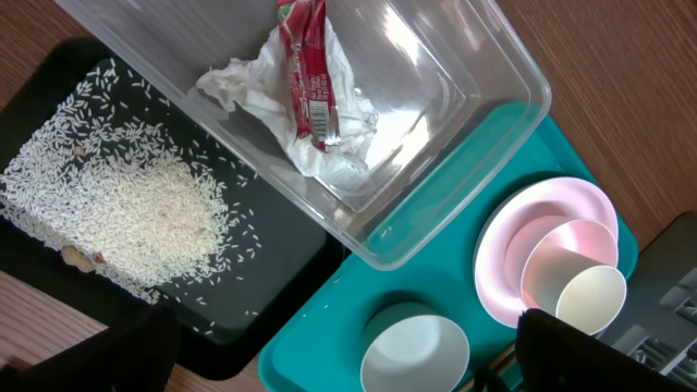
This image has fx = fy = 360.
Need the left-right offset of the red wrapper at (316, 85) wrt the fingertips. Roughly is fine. left by 3 centimetres
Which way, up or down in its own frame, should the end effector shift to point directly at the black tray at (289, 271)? down
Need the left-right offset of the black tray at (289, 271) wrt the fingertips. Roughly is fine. left by 6 centimetres
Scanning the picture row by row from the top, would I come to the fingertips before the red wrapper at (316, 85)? no
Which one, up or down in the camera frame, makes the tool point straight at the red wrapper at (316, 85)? up
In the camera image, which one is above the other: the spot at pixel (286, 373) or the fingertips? the fingertips
